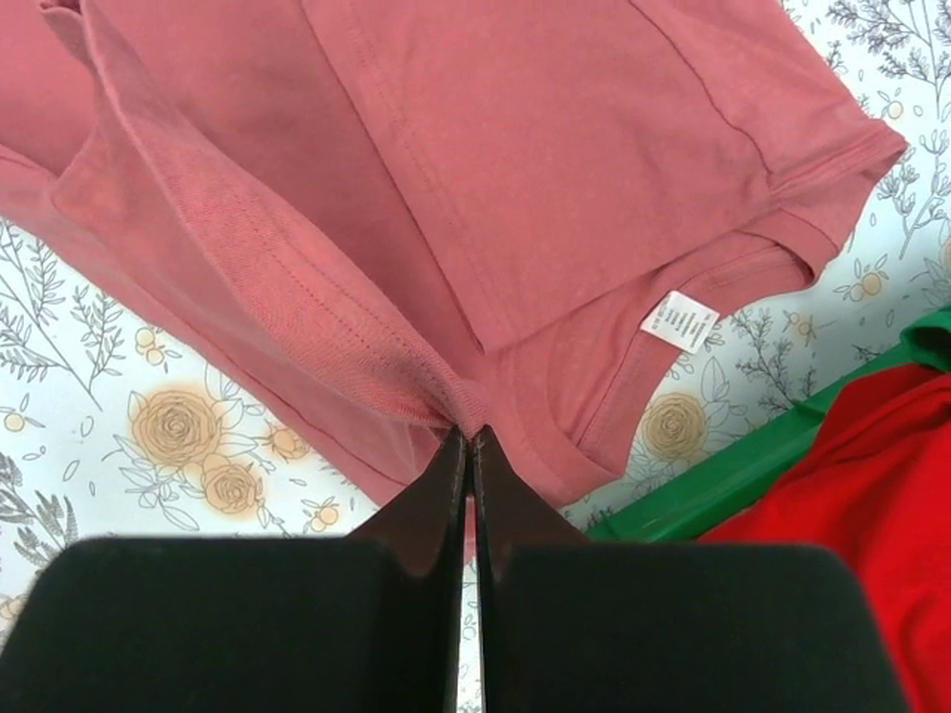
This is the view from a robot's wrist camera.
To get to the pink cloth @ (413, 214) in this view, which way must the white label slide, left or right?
left
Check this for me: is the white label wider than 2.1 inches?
No.
